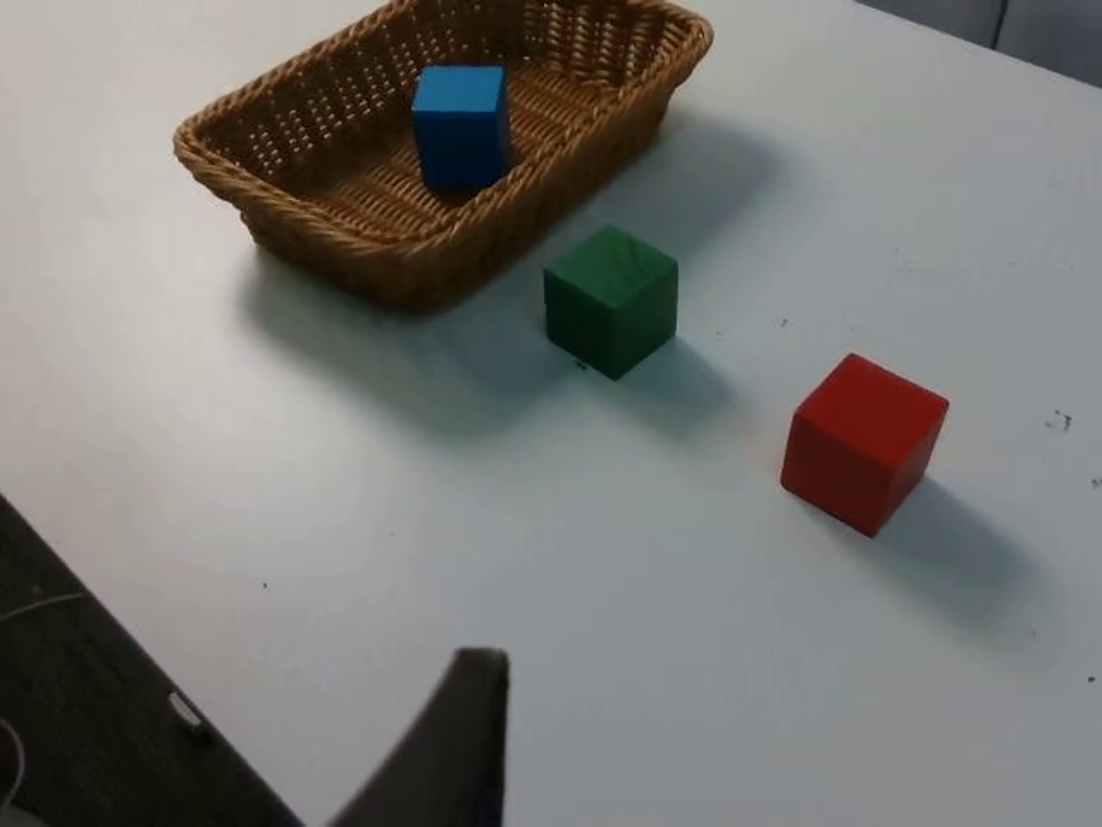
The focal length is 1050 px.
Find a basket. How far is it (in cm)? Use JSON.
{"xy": [346, 240], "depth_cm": 52.0}
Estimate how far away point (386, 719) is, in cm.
42.6
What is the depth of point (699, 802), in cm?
40.0
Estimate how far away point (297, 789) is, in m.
0.408
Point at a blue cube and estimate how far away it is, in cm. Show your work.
Position in the image: (460, 126)
Edge pixels: (458, 67), (464, 194)
Apparent size = sqrt((464 - 458)^2 + (194 - 67)^2) = 127 px
True size ≈ 7.3 cm
Depth = focal length * true size / apparent size = 1050 * 7.3 / 127 = 60.4 cm
